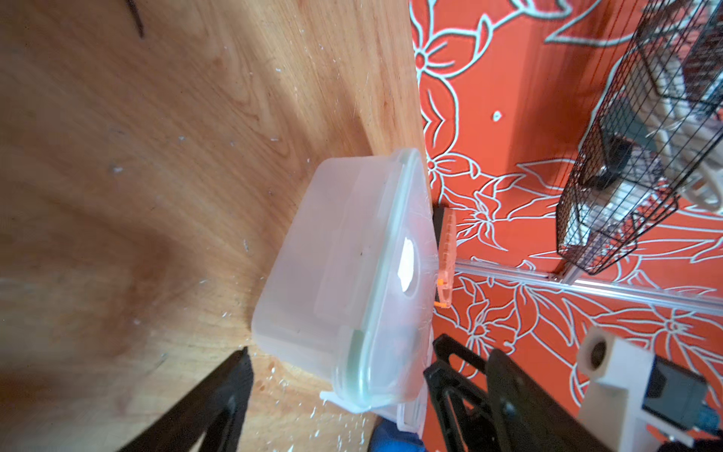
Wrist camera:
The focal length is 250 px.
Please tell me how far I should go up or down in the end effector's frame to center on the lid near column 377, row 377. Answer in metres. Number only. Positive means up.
-0.026
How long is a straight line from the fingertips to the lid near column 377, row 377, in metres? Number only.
0.028
